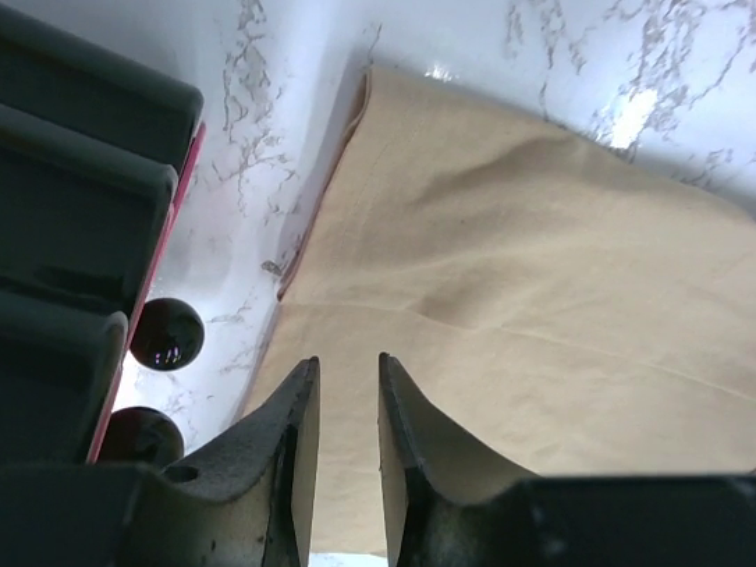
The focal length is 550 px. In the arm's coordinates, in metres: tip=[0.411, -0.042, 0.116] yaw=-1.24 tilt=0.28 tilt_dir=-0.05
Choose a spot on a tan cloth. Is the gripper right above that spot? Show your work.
Tan cloth: pixel (588, 308)
Going straight down, the gripper lands at: (323, 204)
Error right in the picture ≈ 0.138 m
Error up in the picture ≈ -0.070 m
Picture right, in the arm's axes = (cos(yaw), sin(yaw)) = (cos(-1.24), sin(-1.24)) = (0.325, -0.946)
Picture up, in the arm's axes = (-sin(yaw), cos(yaw)) = (0.946, 0.325)
Move = error right · picture right + error up · picture up = 0.138 · (0.325, -0.946) + (-0.070) · (0.946, 0.325) = (-0.021, -0.153) m
New position = tip + move = (0.411, -0.042) + (-0.021, -0.153) = (0.390, -0.195) m
Length of the move = √((-0.021)² + (-0.153)²) = 0.154 m
Lined up (within 0.02 m)? 0.154 ≥ 0.02, so no
